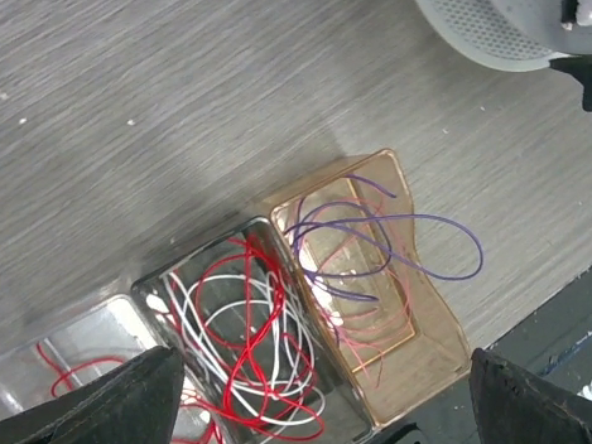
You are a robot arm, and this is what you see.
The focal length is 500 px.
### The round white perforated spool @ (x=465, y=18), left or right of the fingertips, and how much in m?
0.087 m to the right

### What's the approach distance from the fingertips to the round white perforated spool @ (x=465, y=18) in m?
around 0.249 m

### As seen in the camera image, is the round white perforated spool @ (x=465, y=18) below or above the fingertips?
above

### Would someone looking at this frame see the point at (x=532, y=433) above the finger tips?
no

